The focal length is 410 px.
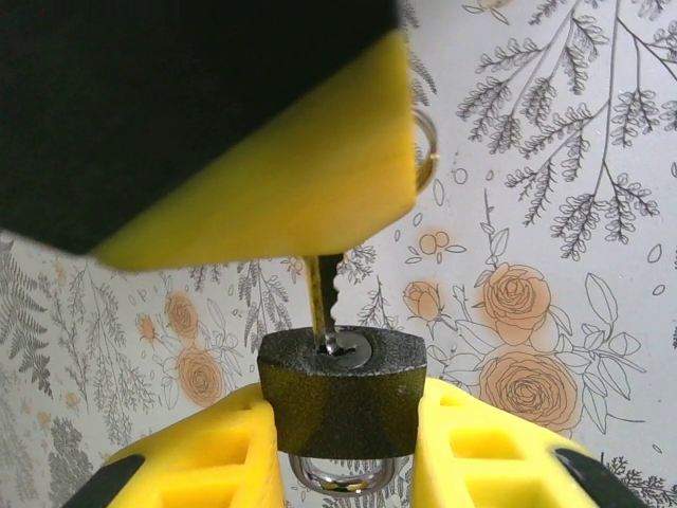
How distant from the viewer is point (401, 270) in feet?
0.626

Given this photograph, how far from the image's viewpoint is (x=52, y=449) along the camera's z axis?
14.70 inches

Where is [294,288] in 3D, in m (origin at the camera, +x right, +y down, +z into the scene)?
(-0.025, 0.018, 0.220)

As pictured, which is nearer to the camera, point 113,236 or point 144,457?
point 113,236

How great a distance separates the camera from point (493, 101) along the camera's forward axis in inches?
6.37

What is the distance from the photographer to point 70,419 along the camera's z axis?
35.0 centimetres

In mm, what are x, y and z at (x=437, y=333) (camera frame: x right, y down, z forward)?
(43, 36, 187)

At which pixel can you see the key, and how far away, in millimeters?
(317, 302), 73 millimeters

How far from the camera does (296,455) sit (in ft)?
0.246

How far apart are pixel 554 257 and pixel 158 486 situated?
154 mm

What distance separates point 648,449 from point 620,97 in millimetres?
131

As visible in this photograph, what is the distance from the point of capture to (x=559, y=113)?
0.152m

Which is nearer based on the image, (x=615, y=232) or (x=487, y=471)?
(x=487, y=471)

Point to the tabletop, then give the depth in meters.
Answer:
(551,212), 0.159 meters

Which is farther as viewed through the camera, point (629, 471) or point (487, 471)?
point (629, 471)

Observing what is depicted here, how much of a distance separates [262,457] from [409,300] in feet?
0.445

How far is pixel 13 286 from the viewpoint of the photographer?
0.361m

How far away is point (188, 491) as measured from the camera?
5.5 cm

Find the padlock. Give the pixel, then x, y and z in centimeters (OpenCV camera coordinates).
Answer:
[340,397], at (0.0, 2.6, 7.4)

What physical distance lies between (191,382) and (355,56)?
28.0 centimetres
